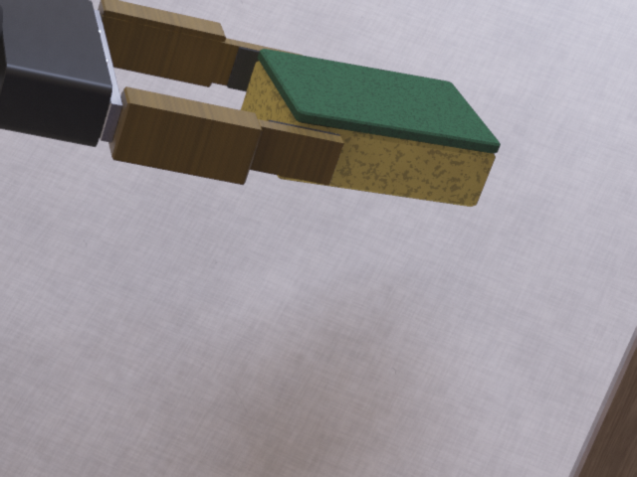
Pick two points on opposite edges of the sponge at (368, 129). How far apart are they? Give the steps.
Actual size ≈ 13.1 cm
Edge pixels: (241, 107), (497, 152)
Size in the image = √((497 - 241)² + (152 - 107)²) = 260 px
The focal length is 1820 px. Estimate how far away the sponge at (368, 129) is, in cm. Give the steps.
Distance = focal length · actual size / size in the image = 1820 · 13.1 / 260 = 91.7 cm
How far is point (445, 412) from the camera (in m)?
0.943
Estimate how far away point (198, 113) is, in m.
0.823
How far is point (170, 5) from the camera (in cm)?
109.3
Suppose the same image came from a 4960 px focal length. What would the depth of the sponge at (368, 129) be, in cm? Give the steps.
Distance = focal length · actual size / size in the image = 4960 · 13.1 / 260 = 249.9 cm
